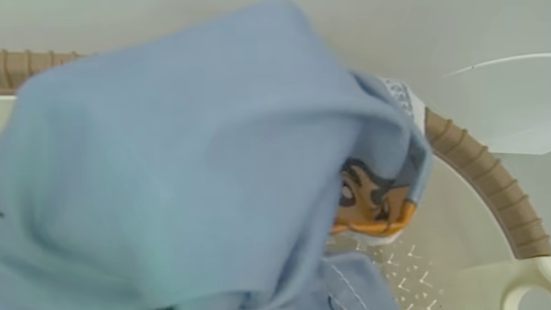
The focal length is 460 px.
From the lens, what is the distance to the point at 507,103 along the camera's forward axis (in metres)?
0.291

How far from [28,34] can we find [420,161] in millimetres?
135

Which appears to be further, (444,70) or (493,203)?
(444,70)

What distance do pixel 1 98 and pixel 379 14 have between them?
13.3 centimetres

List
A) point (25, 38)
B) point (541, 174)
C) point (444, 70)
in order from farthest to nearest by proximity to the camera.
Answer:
point (541, 174) > point (444, 70) > point (25, 38)

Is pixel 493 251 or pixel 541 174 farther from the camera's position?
pixel 541 174

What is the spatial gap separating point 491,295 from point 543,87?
146 mm

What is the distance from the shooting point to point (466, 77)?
248 mm

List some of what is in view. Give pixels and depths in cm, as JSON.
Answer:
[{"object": "round service cap", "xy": [531, 64], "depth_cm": 24.1}]

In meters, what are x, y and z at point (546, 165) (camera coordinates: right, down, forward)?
(0.205, 0.009, 0.374)

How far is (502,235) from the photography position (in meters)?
0.172

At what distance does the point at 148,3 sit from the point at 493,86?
7.52 inches

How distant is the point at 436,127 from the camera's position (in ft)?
0.564

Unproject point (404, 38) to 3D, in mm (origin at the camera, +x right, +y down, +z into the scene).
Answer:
(52, -47, 201)

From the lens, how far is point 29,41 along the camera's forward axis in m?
0.158

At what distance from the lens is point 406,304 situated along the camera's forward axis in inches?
8.27

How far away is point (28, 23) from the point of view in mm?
150

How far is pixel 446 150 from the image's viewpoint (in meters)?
0.174
